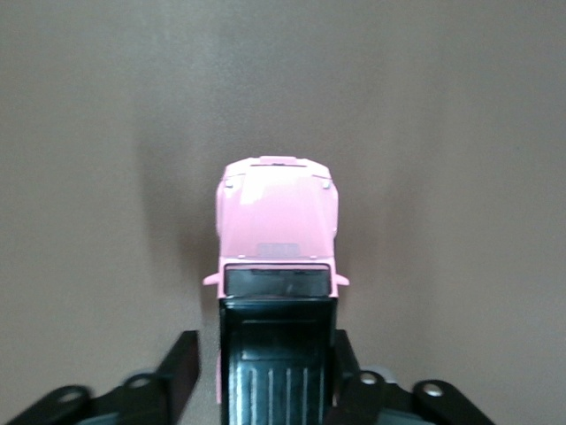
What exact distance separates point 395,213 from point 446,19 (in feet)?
0.312

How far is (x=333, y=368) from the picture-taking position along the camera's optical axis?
0.128 metres

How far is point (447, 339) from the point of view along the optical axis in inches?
7.16

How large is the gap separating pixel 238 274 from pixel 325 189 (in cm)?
4.9

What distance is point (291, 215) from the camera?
0.137 m

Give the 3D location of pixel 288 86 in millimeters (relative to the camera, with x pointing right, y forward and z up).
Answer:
(1, 160, 61)

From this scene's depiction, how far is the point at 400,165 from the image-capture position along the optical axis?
0.169 metres

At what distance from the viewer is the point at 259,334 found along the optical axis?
0.401 ft

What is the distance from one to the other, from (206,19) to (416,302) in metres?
0.171

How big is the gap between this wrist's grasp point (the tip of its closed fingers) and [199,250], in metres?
0.056

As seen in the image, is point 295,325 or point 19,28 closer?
point 295,325

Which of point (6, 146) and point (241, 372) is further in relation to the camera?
point (6, 146)

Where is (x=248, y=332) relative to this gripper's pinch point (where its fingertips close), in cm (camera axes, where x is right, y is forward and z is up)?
(-0.3, -4.2, 2.1)

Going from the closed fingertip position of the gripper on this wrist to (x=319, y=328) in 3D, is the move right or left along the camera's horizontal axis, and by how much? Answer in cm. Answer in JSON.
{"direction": "right", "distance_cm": 2.3}

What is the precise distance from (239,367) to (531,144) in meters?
0.175

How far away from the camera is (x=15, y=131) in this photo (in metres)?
0.154

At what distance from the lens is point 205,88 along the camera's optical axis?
0.518ft

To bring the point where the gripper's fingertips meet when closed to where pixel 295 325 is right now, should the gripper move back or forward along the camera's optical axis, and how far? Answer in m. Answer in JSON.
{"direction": "back", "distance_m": 0.041}

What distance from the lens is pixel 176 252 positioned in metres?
0.166

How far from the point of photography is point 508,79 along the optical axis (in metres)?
0.167

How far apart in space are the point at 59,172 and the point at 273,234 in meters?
0.106

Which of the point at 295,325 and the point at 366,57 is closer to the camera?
the point at 295,325

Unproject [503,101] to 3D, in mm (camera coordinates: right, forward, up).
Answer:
(108, 168, 57)

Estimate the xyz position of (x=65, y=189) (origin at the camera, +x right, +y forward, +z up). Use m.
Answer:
(-0.103, 0.159, 0.012)

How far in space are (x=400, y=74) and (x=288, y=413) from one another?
0.155 metres
